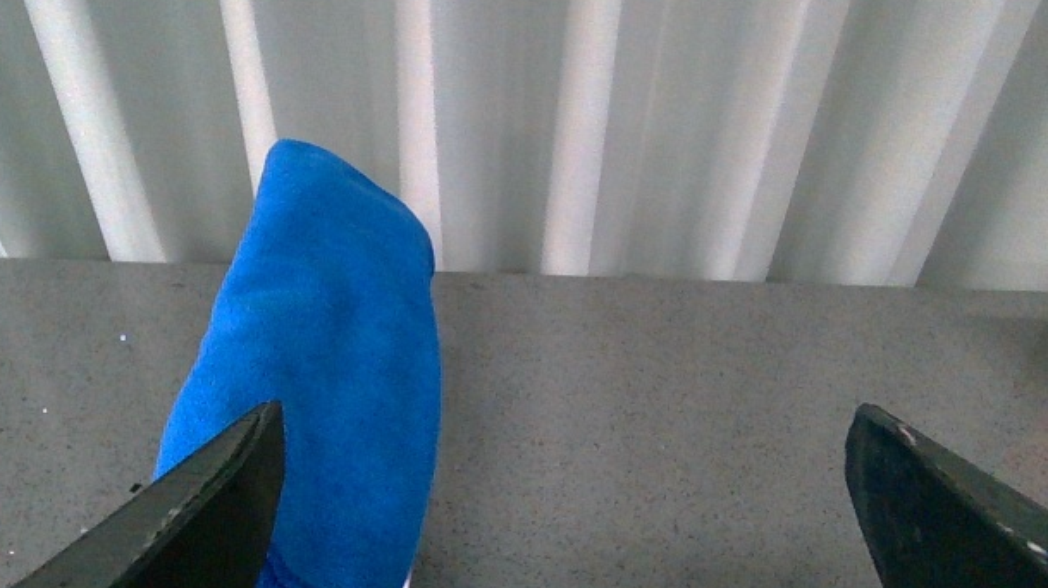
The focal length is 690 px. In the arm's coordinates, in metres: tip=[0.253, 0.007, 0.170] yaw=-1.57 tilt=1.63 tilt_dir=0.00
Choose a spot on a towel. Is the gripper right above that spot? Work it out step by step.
Towel: at (317, 382)
Where the gripper would land: below the picture
Error right in the picture ≈ -0.086 m
Error up in the picture ≈ 0.179 m
Picture right, in the arm's axes = (cos(yaw), sin(yaw)) = (cos(-1.57), sin(-1.57)) = (0.001, -1.000)
Picture up, in the arm's axes = (-sin(yaw), cos(yaw)) = (1.000, 0.001)
Move = error right · picture right + error up · picture up = -0.086 · (0.001, -1.000) + 0.179 · (1.000, 0.001) = (0.179, 0.086) m
Goal = tip + move = (0.253, 0.007) + (0.179, 0.086) = (0.432, 0.093) m
Distance to move = √(0.179² + 0.086²) = 0.199 m
Lined up (within 0.02 m)? 0.199 ≥ 0.02, so no
